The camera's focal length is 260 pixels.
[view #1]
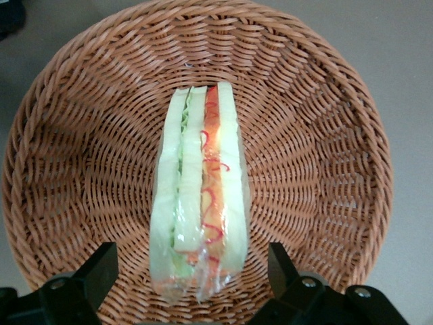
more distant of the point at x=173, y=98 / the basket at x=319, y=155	The basket at x=319, y=155
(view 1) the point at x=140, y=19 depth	181 millimeters
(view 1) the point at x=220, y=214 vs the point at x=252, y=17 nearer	The point at x=220, y=214
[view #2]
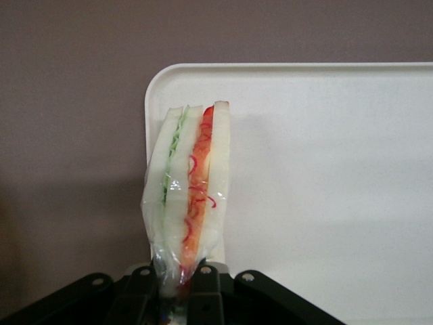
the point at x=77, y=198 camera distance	250 millimeters
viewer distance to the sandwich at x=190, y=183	137 millimeters
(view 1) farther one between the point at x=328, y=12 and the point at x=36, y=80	The point at x=328, y=12
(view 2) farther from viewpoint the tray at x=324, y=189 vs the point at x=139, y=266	The tray at x=324, y=189
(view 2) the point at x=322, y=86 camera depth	244 millimeters
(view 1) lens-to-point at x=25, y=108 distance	181 millimeters
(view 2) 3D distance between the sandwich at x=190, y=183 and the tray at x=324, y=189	163 millimeters
